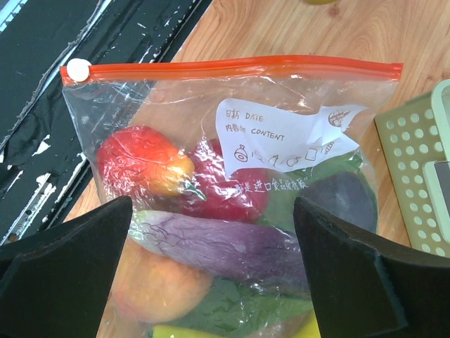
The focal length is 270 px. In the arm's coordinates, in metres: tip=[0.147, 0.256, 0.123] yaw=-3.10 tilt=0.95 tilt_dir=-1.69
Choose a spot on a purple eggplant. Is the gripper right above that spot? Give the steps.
Purple eggplant: at (211, 243)
Spot straight below the gripper: (203, 200)
Error right in the image ≈ 0.004 m
Error up in the image ≈ -0.026 m
Image right, in the arm's axes = (cos(yaw), sin(yaw)) = (cos(-3.10), sin(-3.10)) = (-0.999, -0.042)
Image up, in the arm's axes = (-sin(yaw), cos(yaw)) = (0.042, -0.999)
Move = error right × image right + error up × image up = 0.004 × (-0.999, -0.042) + (-0.026) × (0.042, -0.999) = (-0.005, 0.026) m
Goal = tip + move = (0.147, 0.256) + (-0.005, 0.026) = (0.142, 0.282) m
Length of the move = √((-0.005)² + 0.026²) = 0.026 m
Lined up (within 0.02 m)? 0.026 ≥ 0.02, so no
